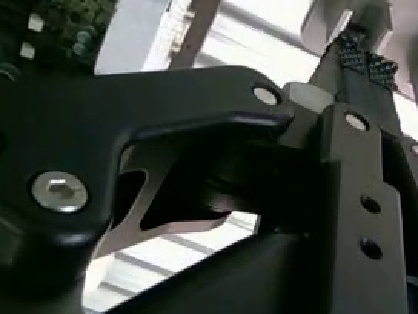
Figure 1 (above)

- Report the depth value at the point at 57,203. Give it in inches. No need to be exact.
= 3
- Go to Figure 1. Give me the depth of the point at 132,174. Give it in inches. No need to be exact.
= 4
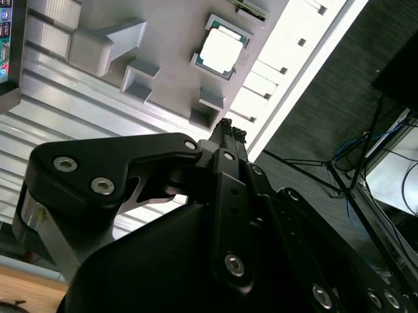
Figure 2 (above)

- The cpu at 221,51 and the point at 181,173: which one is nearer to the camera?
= point at 181,173
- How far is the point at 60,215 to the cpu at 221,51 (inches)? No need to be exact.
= 11
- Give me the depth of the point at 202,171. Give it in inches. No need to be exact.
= 4
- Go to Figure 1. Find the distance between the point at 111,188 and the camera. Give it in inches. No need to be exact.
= 3
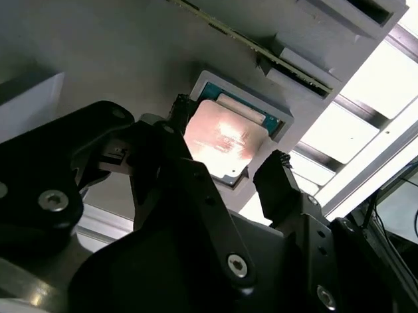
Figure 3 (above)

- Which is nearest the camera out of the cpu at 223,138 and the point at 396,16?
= point at 396,16
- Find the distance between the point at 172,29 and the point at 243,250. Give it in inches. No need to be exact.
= 4
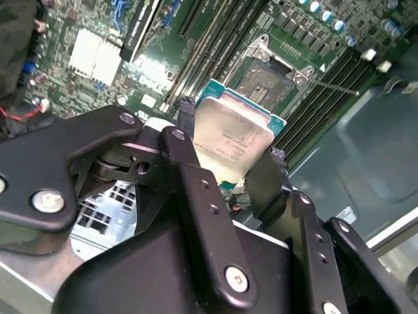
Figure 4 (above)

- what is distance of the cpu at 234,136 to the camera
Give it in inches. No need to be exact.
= 6
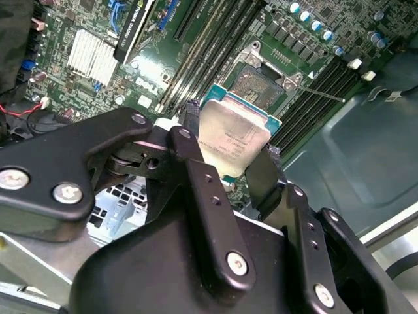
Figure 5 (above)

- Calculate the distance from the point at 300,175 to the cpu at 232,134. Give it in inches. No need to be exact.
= 7
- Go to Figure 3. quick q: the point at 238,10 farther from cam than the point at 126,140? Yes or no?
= Yes.
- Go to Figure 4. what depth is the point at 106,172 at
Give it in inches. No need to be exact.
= 4
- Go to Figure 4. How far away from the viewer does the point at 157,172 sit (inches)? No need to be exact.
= 4
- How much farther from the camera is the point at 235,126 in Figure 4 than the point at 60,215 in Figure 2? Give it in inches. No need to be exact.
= 3
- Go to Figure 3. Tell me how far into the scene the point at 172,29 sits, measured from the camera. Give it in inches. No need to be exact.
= 5
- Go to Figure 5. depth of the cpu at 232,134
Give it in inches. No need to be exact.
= 6
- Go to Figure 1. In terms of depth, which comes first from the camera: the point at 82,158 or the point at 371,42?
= point at 82,158
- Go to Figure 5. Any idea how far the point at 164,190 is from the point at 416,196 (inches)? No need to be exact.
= 7
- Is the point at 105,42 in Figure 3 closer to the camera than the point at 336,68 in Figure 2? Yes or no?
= Yes.
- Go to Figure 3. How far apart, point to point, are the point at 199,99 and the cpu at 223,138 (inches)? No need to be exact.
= 1
